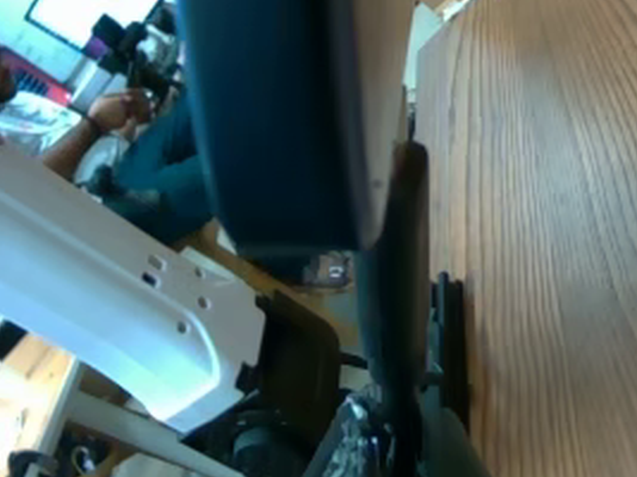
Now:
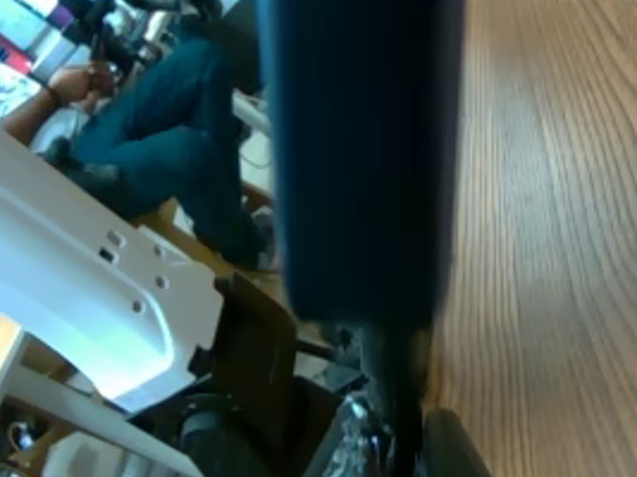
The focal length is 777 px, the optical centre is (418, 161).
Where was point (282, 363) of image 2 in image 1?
[327, 376]
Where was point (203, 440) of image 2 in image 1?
[255, 455]
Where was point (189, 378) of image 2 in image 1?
[237, 395]
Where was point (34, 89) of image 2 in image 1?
[75, 119]
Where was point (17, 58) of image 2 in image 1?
[57, 91]
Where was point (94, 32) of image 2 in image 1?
[128, 60]
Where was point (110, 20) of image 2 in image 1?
[144, 47]
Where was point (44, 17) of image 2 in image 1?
[79, 49]
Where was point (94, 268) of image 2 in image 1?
[138, 292]
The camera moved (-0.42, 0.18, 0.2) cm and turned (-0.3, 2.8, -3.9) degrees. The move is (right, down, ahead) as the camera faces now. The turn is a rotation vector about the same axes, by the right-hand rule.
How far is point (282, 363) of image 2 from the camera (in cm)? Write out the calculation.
Same point in image 1: (327, 376)
Lens distortion: small
Without the rotation = (327, 376) rotated by (0.3, -2.8, 3.9) degrees = (274, 365)
Shift in x = 274 - 282 = -8 px, too small to triangulate
Estimated depth ≈ 41.3 cm
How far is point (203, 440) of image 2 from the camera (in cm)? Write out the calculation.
Same point in image 1: (255, 455)
Lens distortion: small
Without the rotation = (255, 455) rotated by (0.3, -2.8, 3.9) degrees = (196, 441)
Shift in x = 196 - 203 = -7 px, too small to triangulate
Estimated depth ≈ 37.4 cm
